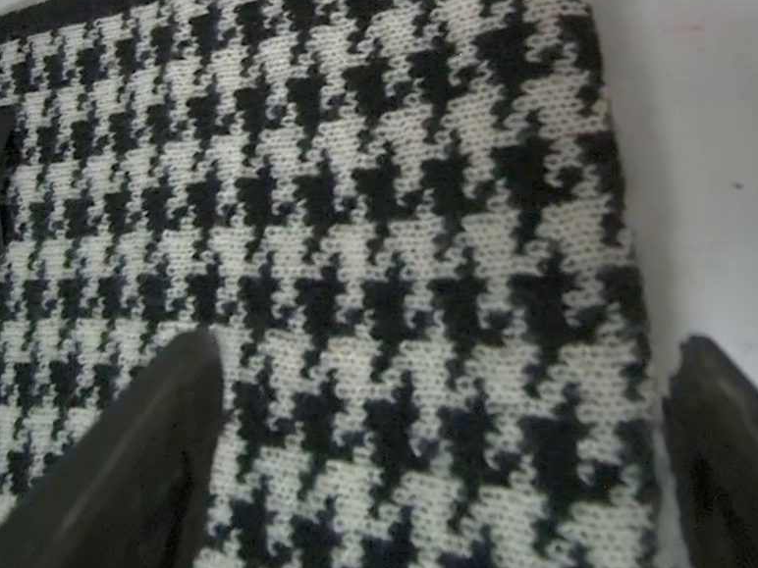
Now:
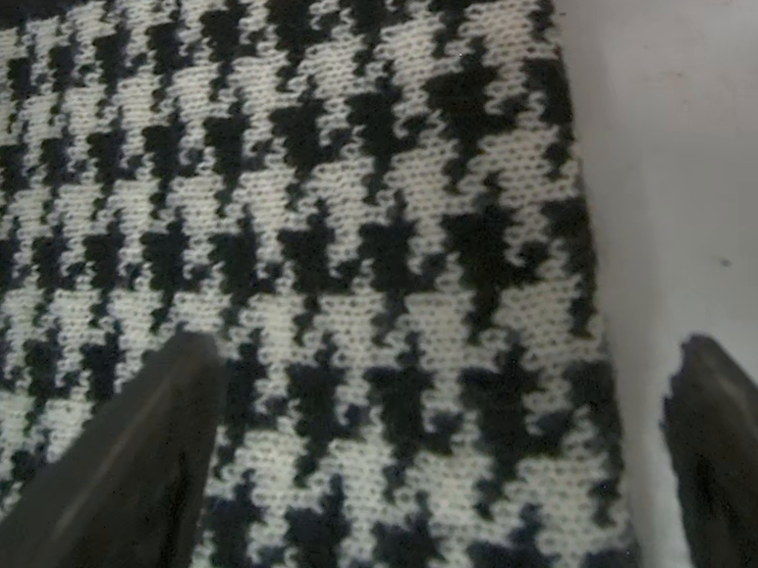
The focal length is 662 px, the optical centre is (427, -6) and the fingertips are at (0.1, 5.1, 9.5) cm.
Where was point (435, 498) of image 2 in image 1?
[490, 382]
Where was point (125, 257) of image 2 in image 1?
[222, 199]
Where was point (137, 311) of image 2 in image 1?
[234, 244]
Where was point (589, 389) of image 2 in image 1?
[619, 289]
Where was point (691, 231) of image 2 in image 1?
[708, 159]
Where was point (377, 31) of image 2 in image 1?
out of view
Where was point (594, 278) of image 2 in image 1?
[623, 198]
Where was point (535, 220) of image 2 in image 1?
[570, 149]
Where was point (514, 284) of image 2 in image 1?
[554, 202]
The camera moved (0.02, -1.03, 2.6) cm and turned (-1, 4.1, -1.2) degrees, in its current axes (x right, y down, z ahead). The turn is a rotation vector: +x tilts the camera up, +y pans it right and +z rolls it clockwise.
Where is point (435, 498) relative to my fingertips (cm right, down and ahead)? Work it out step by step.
In image 1: (490, 382)
Lens distortion: small
With the camera's turn undone = (490, 382) rotated by (1, -4.1, 1.2) degrees = (434, 366)
Shift in y = 366 - 498 = -132 px
Pixels from centre = 366 - (-6) = 372 px
Depth = (focal length · move down - pixels from centre · move ahead) / shift = (662 · (-1.03) - 372 · 2.6) / (-132) = (-681.86 - 967.2) / (-132) = -1649.06 / (-132) = 12.5 cm
Right of the camera ≈ 0.1 cm
Down from the camera ≈ 8.9 cm
From the fingertips = (right, down, depth) - fingertips = (0.1, 8.9, 12.5) - (0.1, 5.1, 9.5) = (0.0, 3.8, 3.0) cm
If I closed now, would that point be between the fingertips? no
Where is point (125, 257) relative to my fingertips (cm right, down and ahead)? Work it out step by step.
In image 1: (222, 199)
Lens distortion: small
With the camera's turn undone = (222, 199) rotated by (1, -4.1, 1.2) degrees = (166, 187)
Shift in y = 187 - 257 = -70 px
Pixels from centre = 187 - (-6) = 193 px
Depth = (focal length · move down - pixels from centre · move ahead) / shift = (662 · (-1.03) - 193 · 2.6) / (-70) = (-681.86 - 501.8) / (-70) = -1183.66 / (-70) = 16.9 cm
Right of the camera ≈ -7.8 cm
Down from the camera ≈ 6.3 cm
From the fingertips = (right, down, depth) - fingertips = (-7.8, 6.3, 16.9) - (0.1, 5.1, 9.5) = (-7.9, 1.2, 7.4) cm
If I closed now, would that point be between the fingertips? no
